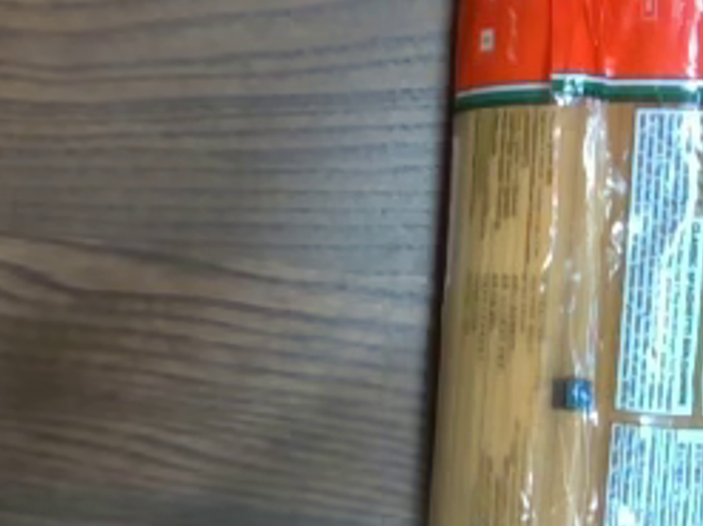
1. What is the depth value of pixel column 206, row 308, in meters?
0.271 m
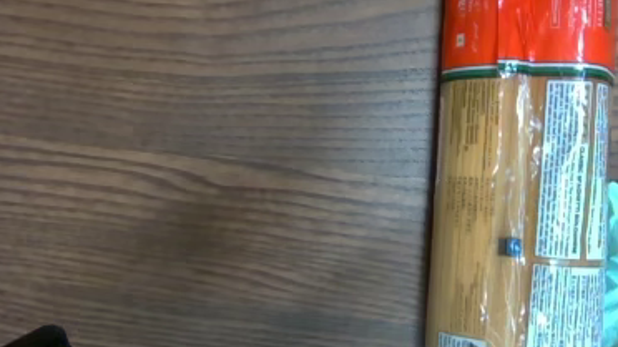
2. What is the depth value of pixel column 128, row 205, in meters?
0.282 m
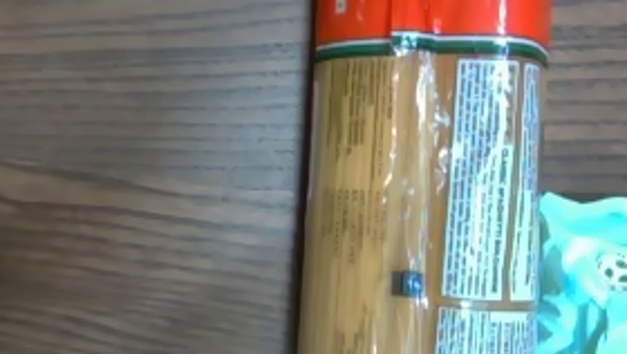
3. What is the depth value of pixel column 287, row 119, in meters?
0.276 m
